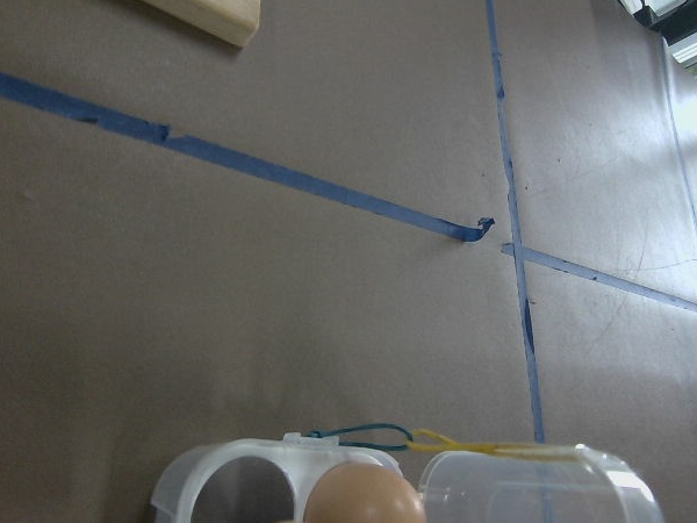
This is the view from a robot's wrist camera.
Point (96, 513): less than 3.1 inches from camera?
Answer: Nope.
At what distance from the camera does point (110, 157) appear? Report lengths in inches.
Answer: 8.8
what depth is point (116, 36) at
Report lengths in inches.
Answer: 9.5
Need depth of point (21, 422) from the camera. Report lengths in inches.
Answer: 7.1
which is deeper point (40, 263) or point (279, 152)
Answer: point (279, 152)
